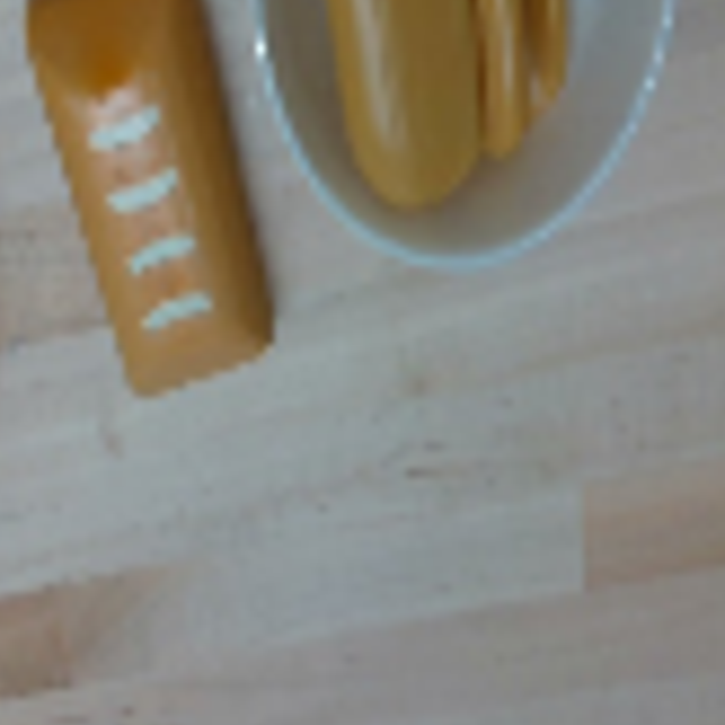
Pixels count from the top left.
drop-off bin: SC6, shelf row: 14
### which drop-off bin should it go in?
It should go in bin SC6.

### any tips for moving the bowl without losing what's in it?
Keep it level and lift it slowly so the contents don't roll out.

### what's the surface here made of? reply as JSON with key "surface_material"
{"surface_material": "wood"}

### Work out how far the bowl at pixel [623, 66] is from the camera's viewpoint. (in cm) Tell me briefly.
It's roughly 30.8 cm from the lens.

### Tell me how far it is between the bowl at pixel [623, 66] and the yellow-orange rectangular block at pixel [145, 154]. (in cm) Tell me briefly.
Close to 13.6 cm.

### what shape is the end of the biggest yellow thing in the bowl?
The end in view is rounded.

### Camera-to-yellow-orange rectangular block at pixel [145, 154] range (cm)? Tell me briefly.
Around 31.3 cm.

